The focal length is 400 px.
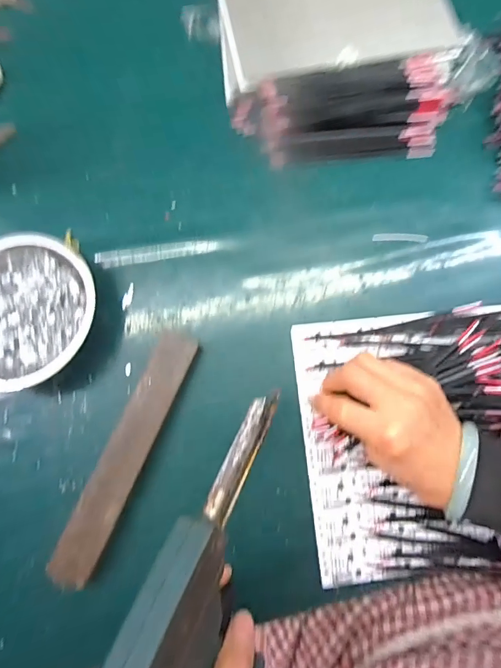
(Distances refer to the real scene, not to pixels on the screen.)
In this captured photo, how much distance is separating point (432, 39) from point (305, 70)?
0.480 ft

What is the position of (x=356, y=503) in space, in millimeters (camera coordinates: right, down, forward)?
(90, 136, 351)

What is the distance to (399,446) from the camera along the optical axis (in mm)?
272

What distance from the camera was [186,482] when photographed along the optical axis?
364mm

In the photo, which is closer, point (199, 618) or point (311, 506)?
point (199, 618)

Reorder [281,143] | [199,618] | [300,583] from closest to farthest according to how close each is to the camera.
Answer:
[199,618]
[300,583]
[281,143]

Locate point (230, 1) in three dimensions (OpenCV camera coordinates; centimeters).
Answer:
(-2.1, -36.1, 38.4)

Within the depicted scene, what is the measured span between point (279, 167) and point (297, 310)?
15.0 cm

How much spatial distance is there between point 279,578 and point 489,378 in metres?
0.236

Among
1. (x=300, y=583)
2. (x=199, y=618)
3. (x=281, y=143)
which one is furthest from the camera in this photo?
(x=281, y=143)

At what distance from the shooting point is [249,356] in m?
0.367

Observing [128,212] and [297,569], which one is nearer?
[297,569]

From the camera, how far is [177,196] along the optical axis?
39.6 cm

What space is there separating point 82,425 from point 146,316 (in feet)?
0.350

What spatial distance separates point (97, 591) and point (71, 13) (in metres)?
0.582

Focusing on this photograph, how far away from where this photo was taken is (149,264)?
15.23 inches

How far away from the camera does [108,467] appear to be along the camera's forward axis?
355mm

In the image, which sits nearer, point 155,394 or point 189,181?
point 155,394

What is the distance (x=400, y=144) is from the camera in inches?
15.37

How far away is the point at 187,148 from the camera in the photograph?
0.406m

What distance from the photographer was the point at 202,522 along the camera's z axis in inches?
9.97

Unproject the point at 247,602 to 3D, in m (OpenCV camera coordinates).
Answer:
(0.000, 0.201, 0.341)

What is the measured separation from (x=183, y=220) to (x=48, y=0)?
324 mm
